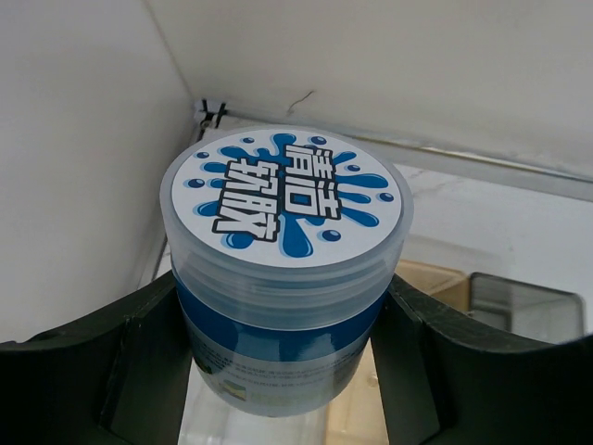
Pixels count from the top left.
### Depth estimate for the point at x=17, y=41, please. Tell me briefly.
6.9 in from the camera.

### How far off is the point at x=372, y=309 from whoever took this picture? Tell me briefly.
Somewhere near 3.9 in.

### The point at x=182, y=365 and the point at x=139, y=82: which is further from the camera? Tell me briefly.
The point at x=139, y=82 is the more distant one.

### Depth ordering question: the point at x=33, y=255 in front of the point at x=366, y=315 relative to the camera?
no

